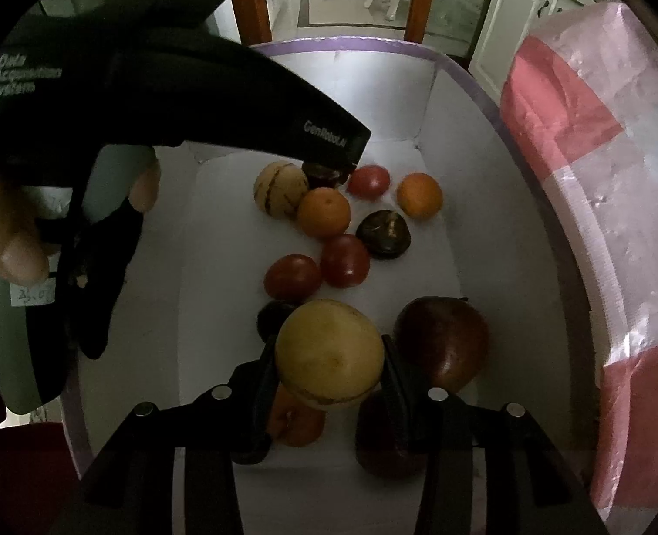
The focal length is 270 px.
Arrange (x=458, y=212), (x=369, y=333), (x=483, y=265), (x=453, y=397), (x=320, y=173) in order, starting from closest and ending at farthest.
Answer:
(x=453, y=397)
(x=369, y=333)
(x=483, y=265)
(x=458, y=212)
(x=320, y=173)

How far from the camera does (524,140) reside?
0.065m

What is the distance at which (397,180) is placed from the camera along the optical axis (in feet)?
0.785

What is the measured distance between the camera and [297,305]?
0.191 m

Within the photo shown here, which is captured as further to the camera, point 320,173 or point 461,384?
point 320,173

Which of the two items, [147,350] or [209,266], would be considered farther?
[209,266]

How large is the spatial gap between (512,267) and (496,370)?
0.075 m

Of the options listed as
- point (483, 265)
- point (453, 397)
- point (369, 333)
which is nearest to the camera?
point (453, 397)

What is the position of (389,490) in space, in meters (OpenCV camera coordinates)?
(0.048, 0.171, 0.151)

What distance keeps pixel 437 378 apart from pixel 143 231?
234 millimetres

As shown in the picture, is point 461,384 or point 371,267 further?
point 371,267

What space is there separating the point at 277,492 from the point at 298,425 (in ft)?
0.235

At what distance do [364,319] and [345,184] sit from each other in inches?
6.42

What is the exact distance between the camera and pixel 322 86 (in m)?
0.201

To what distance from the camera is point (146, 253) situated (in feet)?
0.575

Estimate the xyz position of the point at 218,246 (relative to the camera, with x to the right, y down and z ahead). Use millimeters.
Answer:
(-97, -19, 223)

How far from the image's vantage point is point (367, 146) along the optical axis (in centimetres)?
25.5

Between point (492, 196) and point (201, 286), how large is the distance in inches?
9.19

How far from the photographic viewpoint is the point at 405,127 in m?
0.241

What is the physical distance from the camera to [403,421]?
0.069m

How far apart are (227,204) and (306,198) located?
0.281 feet

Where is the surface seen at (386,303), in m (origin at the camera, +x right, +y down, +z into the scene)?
(0.044, 0.027, 0.203)

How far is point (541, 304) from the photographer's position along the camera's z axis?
4.45 inches
